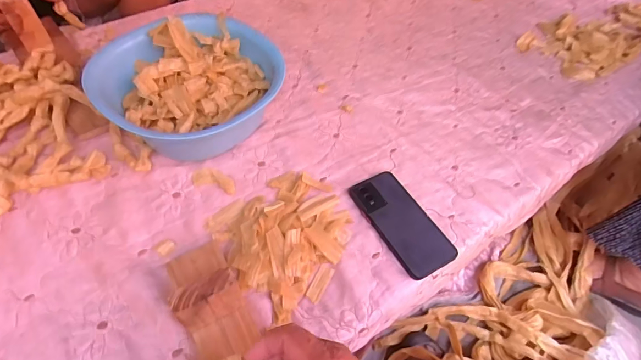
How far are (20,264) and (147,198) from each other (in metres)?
0.166

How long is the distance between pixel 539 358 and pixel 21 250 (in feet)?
2.856

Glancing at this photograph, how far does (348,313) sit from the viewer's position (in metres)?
0.473

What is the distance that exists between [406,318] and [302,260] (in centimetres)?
45.3

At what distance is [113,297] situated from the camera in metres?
0.467

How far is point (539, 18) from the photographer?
89.5 centimetres

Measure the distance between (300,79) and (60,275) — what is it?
1.598 feet

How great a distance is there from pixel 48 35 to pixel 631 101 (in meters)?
1.083

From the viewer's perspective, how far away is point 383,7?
2.906 ft

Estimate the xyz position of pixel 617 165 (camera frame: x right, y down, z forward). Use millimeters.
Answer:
(668, -33, 863)

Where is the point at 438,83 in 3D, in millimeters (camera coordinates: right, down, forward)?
(230, -187, 743)

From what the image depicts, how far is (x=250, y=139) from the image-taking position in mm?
626

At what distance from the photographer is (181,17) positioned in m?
0.634

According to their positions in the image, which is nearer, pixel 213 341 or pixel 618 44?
pixel 213 341

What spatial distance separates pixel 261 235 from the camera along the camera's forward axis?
0.496 meters

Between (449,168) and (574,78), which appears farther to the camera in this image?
(574,78)

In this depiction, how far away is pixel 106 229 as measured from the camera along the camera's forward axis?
20.42 inches

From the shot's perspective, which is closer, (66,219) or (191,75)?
(66,219)

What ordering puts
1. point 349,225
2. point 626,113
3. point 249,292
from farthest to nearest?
point 626,113, point 349,225, point 249,292

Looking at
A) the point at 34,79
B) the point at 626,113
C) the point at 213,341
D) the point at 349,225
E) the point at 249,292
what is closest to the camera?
the point at 213,341

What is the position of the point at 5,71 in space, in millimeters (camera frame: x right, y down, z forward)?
(-490, -170, 597)

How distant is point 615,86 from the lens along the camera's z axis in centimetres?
75.5

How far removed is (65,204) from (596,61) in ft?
3.278
